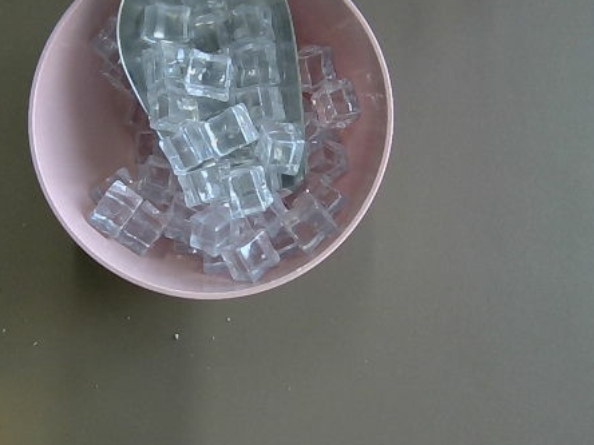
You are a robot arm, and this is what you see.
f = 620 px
Q1. I want to know how far pixel x=241, y=267 is from the camera. Use metres. A rough figure will do.
A1. approx. 0.35 meters

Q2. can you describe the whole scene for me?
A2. a round pink bowl sits on a plain grey-brown surface, partly cut off at the top of the photo. it holds lots of clear cubes that look like ice, with a scoop full of them resting inside. the rest of the surface is mostly empty apart from a few tiny specks.

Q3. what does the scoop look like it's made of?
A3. it looks like it's made of grey metal.

Q4. What distance is the pink ice bowl @ x=62, y=114 from the camera at (metres)? A rough figure will do.
A4. approx. 0.35 meters

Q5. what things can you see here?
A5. pink bowl, clear ice-like cubes, scoop

Q6. If I'm looking through this camera, how far away is pixel x=50, y=318 (metres)? A rough figure will do.
A6. approx. 0.42 meters

